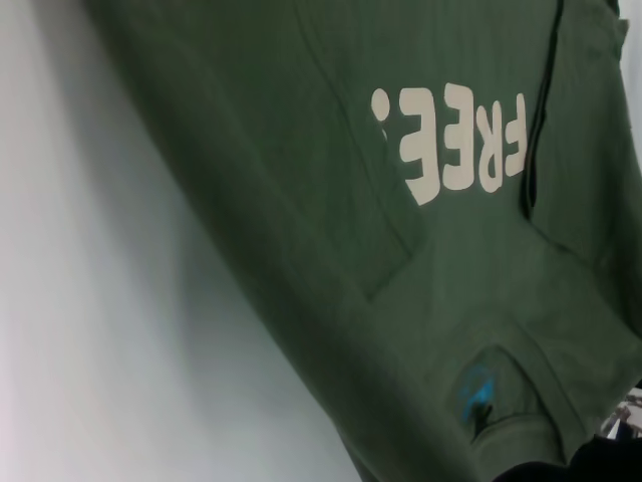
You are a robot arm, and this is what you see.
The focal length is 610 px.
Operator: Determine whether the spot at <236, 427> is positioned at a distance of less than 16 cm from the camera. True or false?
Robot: false
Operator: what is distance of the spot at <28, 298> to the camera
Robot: 15.6 cm
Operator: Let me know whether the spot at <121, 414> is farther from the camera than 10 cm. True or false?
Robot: true
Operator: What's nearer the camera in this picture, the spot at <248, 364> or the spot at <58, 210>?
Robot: the spot at <58, 210>
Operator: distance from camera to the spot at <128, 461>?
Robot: 18.1 cm
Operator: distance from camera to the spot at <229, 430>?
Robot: 21.2 cm
